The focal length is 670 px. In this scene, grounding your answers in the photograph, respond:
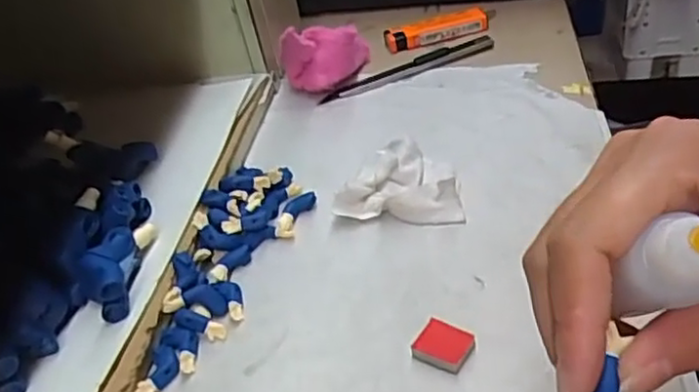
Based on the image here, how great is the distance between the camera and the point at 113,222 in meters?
0.329

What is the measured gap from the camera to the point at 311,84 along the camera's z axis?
463 mm

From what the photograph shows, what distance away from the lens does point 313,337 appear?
0.998 ft

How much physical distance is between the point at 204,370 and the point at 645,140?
214 mm

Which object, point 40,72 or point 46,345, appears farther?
point 40,72

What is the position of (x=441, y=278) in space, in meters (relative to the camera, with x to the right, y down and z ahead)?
(0.044, 0.039, 0.315)

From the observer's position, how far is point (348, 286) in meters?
0.325

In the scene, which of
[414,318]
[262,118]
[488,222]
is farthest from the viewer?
[262,118]

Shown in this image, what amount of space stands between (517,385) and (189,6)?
32.5 centimetres

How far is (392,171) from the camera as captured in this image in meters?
0.372

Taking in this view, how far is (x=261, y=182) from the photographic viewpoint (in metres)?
0.374

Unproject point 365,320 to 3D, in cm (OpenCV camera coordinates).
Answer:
(0.8, 5.7, 30.6)

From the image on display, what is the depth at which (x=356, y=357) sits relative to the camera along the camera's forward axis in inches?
11.43

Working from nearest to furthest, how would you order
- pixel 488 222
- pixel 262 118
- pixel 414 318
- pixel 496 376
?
pixel 496 376 < pixel 414 318 < pixel 488 222 < pixel 262 118

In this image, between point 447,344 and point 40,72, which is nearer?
point 447,344

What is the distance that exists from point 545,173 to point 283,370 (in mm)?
182

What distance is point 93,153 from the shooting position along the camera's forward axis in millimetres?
383

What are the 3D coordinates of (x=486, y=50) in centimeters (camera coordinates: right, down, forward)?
(10.1, -10.7, 48.2)

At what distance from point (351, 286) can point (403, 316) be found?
3.4cm

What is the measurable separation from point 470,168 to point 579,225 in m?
0.218

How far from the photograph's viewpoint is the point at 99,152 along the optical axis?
0.384m

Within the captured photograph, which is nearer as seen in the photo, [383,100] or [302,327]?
[302,327]

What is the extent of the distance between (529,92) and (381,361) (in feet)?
0.760
